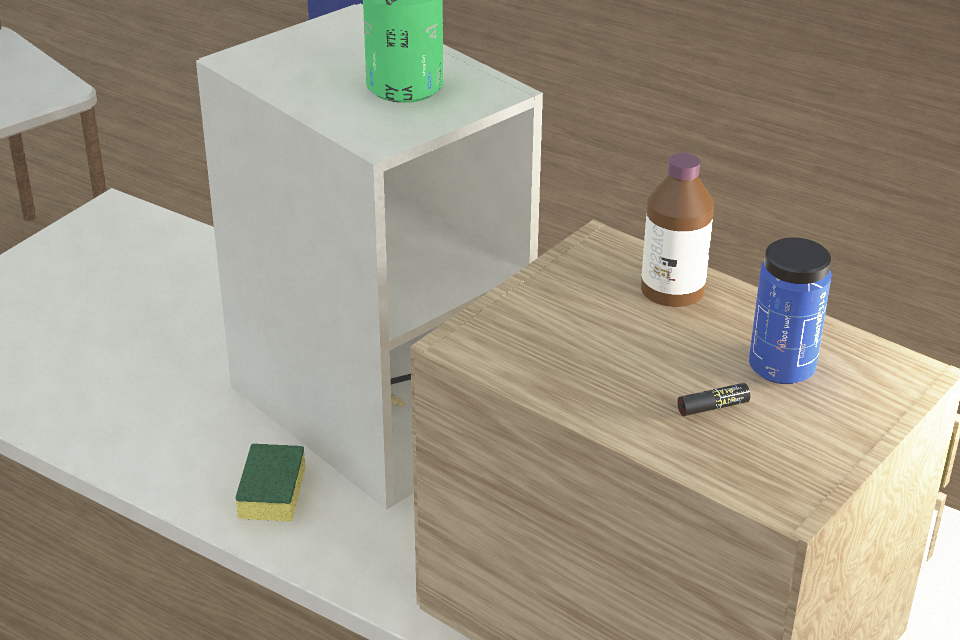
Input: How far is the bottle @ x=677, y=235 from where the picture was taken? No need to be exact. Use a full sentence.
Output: As far as I can tell, the bottle @ x=677, y=235 is 1.5 m from the camera.
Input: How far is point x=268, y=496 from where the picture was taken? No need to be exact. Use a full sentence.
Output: As far as I can tell, point x=268, y=496 is 1.8 m from the camera.
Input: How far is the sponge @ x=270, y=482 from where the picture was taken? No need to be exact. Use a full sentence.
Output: As far as I can tell, the sponge @ x=270, y=482 is 1.8 m from the camera.
